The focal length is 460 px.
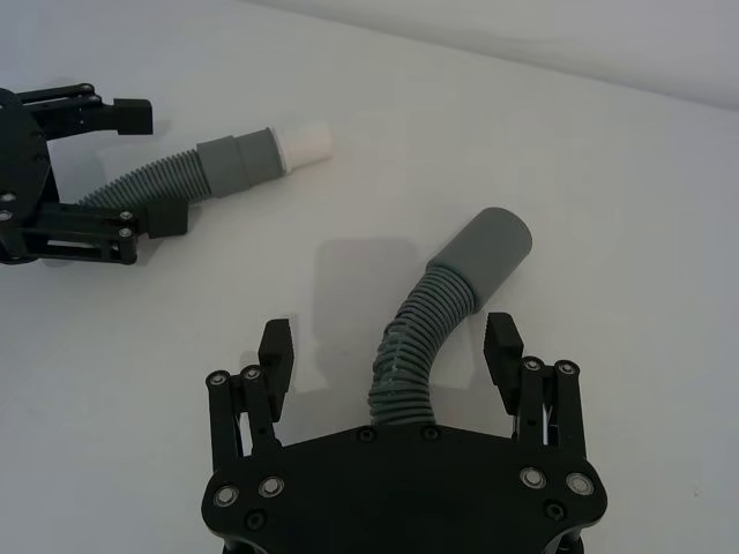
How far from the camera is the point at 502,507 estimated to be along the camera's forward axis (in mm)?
97

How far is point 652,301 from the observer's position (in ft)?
0.683

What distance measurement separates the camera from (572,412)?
0.134 meters

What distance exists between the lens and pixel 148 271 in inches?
8.55

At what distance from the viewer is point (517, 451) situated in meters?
0.110

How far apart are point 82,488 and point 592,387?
0.674 feet

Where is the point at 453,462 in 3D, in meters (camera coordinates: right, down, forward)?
(0.019, 0.044, 0.108)

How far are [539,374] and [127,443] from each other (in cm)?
15.7

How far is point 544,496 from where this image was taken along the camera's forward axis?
99 millimetres

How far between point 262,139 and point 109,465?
15.6 cm

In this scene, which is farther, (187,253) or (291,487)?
(187,253)

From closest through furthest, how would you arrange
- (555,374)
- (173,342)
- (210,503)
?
1. (210,503)
2. (555,374)
3. (173,342)

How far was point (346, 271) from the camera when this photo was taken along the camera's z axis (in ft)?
0.715

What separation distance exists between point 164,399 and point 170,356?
19 millimetres

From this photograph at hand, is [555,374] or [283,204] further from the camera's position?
[283,204]

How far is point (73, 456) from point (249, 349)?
0.078m

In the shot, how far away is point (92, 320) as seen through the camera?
8.03 inches

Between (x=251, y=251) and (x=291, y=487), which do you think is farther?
(x=251, y=251)

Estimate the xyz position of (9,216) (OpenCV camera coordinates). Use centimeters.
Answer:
(-12.7, -2.1, 15.8)

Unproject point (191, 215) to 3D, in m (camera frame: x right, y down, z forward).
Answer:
(-0.094, -0.032, 0.236)

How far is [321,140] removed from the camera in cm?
23.6

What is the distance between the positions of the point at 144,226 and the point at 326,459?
0.489 feet

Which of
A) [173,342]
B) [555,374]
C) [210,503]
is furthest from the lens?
[173,342]
